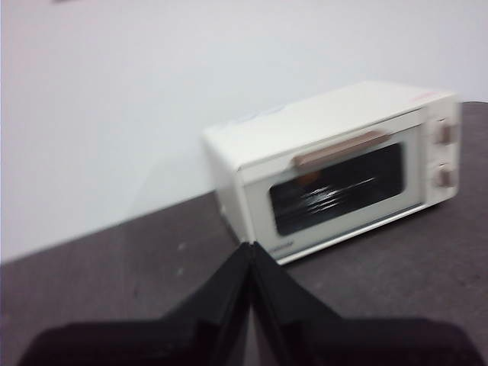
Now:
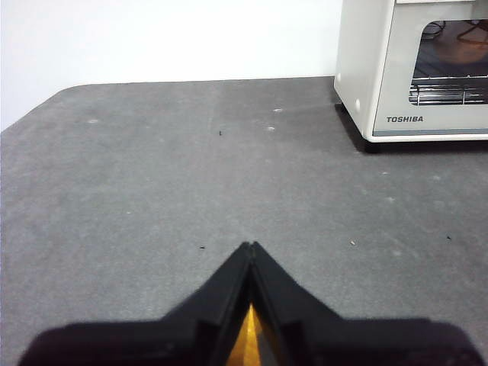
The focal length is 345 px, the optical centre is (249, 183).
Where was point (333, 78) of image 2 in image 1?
[219, 191]
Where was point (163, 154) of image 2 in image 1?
hidden
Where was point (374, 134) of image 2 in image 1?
hidden
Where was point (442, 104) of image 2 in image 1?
[301, 229]
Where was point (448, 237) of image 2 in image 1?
hidden
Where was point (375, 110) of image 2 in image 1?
hidden
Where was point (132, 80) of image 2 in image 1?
[30, 253]
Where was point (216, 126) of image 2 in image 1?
[131, 289]
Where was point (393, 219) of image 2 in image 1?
hidden
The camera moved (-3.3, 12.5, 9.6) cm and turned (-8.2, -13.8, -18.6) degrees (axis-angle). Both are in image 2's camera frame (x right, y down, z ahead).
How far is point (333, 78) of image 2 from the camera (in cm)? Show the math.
Match in image 1: (219, 191)
Lens distortion: small
Corrected for the turn = (219, 191) rotated by (8.2, 13.8, 18.6) degrees = (308, 145)
Disparity in y = 145 - 78 = 67 px
Pixels from centre = 145 - 183 = -38 px
Depth = (focal length · move down - pixels from centre · move ahead) / disparity = (345 · 12.5 - (-38) · 9.6) / 67 = (4312.5 - (-364.8)) / 67 = 4677.3 / 67 = 69.8 cm
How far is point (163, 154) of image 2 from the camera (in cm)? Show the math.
Match in image 1: hidden, so can't triangulate
Depth ≈ 44.7 cm
